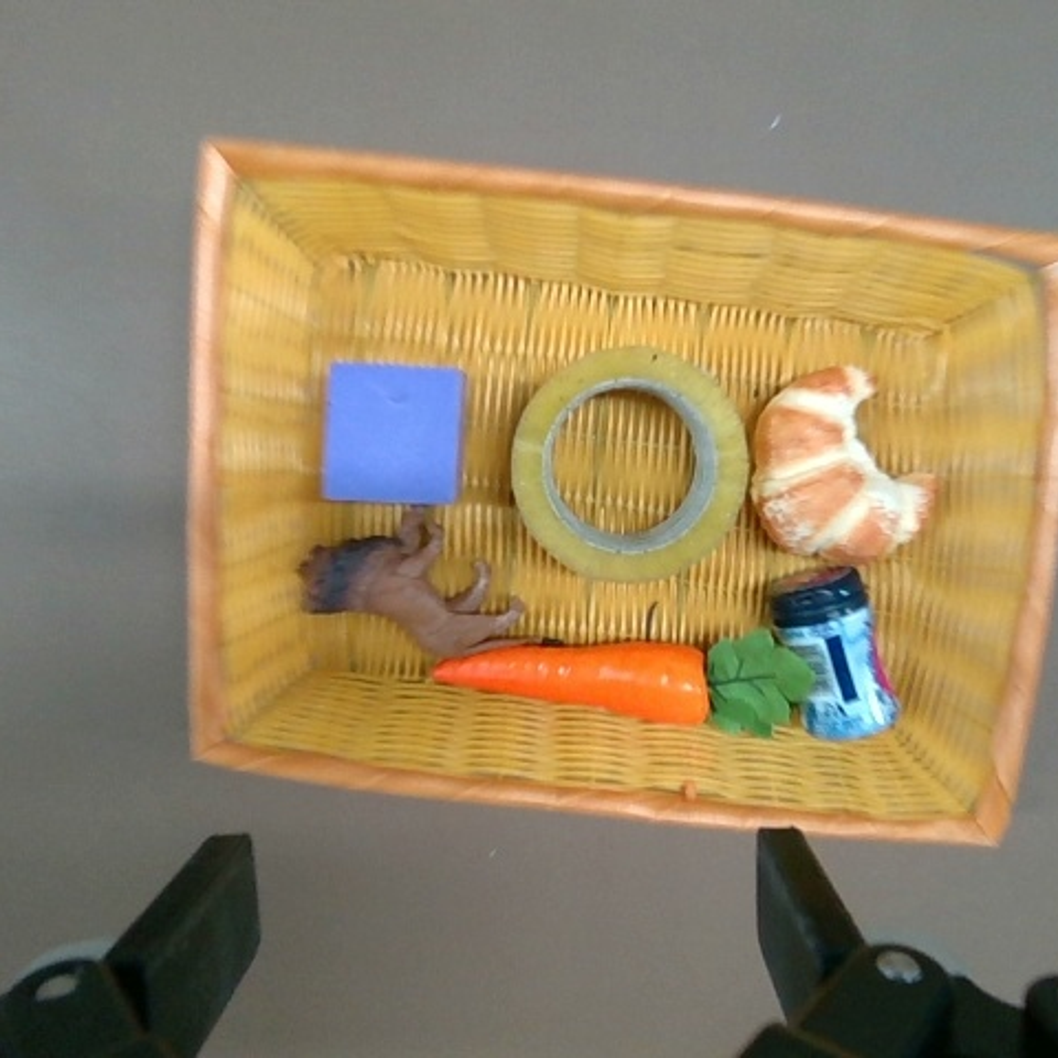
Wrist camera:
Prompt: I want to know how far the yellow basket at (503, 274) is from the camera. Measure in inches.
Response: 16.8 inches

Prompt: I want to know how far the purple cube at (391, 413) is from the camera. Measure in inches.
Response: 15.0 inches

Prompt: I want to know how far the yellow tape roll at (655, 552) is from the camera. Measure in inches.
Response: 16.1 inches

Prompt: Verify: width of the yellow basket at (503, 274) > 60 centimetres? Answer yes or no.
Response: no

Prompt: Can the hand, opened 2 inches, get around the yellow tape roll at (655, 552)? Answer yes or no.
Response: no

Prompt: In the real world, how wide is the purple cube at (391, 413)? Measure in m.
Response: 0.062 metres

